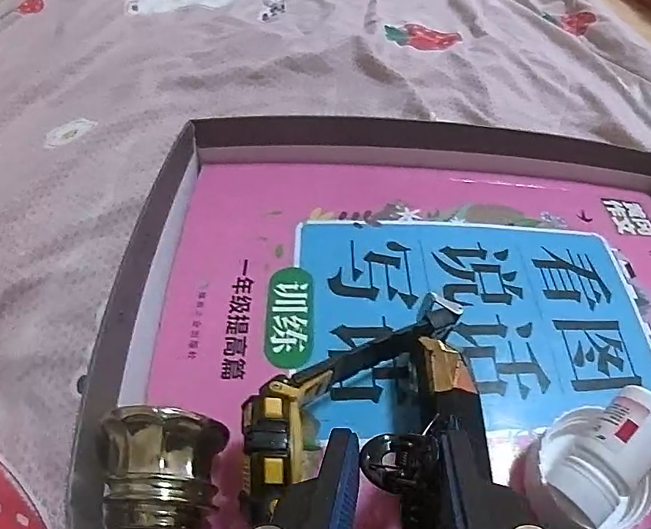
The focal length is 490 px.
How far from the camera would you say the spot at (219, 152) is? Answer in a sentence.
=> Seen from the camera, the spot at (219, 152) lies at a depth of 268 mm.
How far from the camera would you say the spot at (141, 186) is? Answer in a sentence.
=> Seen from the camera, the spot at (141, 186) lies at a depth of 260 mm.
How far from the camera would you say the spot at (351, 445) is? Answer in a sentence.
=> Seen from the camera, the spot at (351, 445) lies at a depth of 113 mm.
How far from the camera would you say the spot at (498, 452) is? Answer in a sentence.
=> Seen from the camera, the spot at (498, 452) lies at a depth of 161 mm.
How far from the camera would you say the spot at (283, 511) is? Answer in a sentence.
=> Seen from the camera, the spot at (283, 511) lies at a depth of 87 mm.
